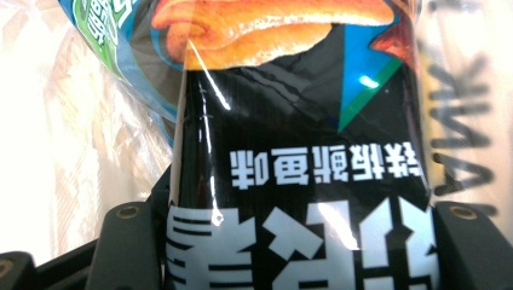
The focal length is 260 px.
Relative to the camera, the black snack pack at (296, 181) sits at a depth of 6.0cm.
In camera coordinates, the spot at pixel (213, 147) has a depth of 6.0cm.
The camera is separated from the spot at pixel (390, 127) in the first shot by 6.1cm.
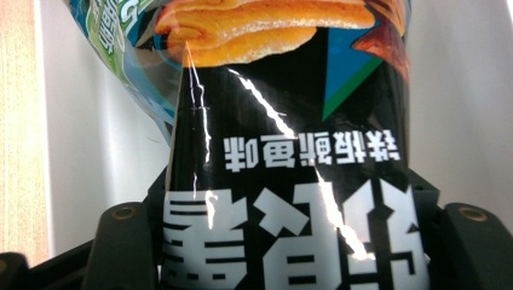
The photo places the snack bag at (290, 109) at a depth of 6.3cm.
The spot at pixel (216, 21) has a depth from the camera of 6.2cm.
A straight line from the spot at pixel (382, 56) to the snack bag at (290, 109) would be 2.6cm long.
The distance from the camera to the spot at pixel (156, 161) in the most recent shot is 15.4cm.
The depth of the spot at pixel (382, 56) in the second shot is 6.4cm.
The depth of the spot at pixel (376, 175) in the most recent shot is 6.1cm.
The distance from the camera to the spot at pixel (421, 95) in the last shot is 14.8cm.
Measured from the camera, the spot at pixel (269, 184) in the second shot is 6.1cm away.
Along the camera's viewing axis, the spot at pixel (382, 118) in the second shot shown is 6.3cm out.
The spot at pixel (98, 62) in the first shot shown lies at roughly 14.4cm from the camera.
